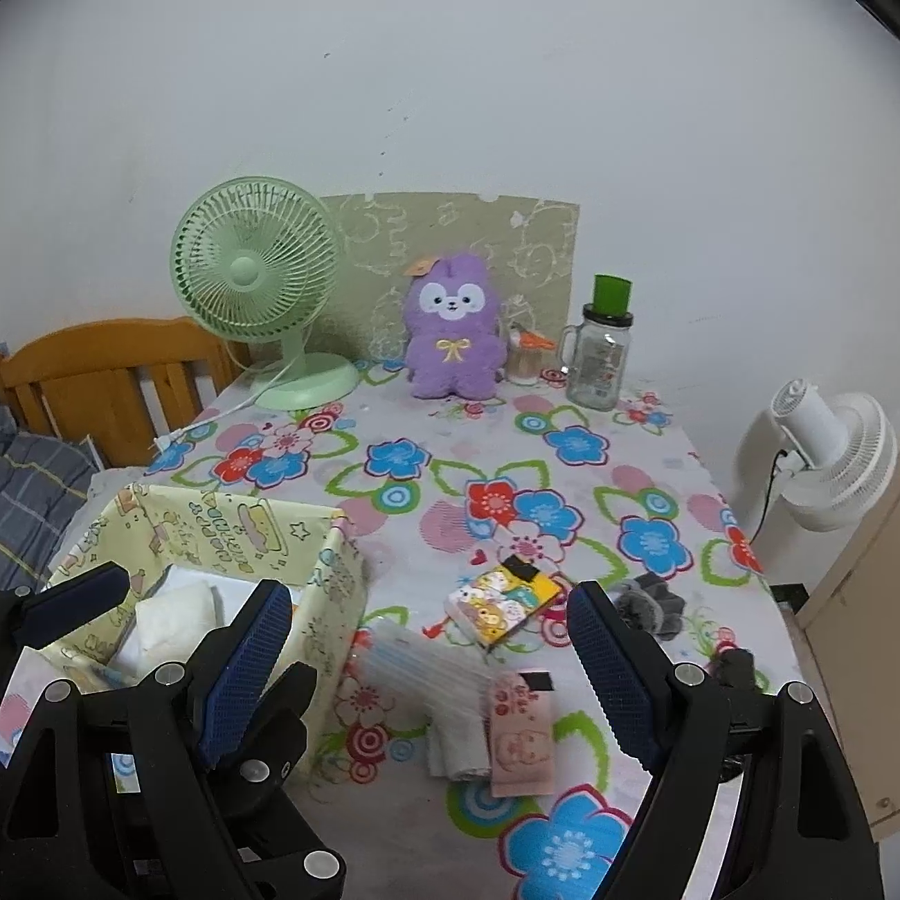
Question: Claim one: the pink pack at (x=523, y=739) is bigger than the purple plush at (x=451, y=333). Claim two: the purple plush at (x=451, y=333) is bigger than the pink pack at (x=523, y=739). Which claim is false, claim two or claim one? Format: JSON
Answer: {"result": "claim one"}

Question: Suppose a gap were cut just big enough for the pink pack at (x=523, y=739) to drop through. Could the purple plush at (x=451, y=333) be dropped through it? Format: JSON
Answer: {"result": "no"}

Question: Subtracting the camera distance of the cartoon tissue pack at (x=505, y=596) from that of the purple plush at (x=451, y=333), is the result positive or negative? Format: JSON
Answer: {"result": "positive"}

